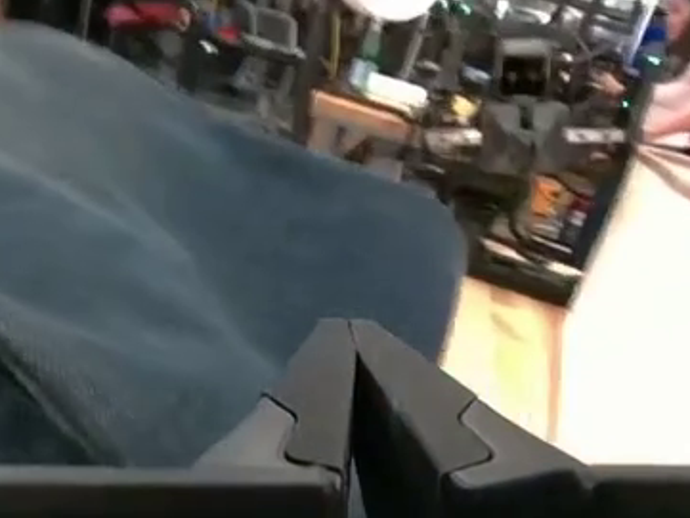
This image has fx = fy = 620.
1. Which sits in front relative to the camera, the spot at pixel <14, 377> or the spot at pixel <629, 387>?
spot at pixel <14, 377>
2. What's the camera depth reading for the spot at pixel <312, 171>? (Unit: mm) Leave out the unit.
272
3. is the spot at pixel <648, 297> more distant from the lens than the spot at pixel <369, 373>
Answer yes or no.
Yes
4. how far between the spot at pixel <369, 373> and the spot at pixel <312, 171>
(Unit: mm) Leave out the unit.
197
